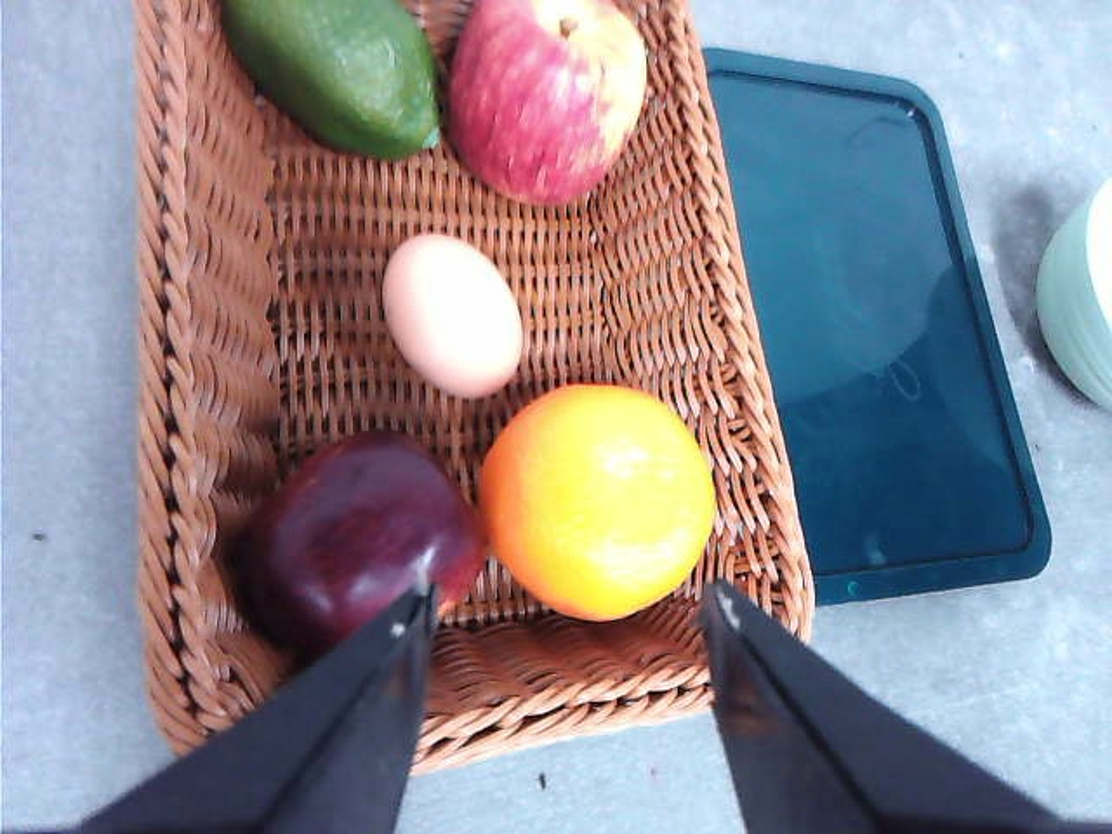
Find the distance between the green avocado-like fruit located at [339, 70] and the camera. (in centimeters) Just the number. 26.3
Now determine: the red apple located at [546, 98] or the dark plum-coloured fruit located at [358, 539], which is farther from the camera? red apple
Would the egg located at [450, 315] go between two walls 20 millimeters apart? no
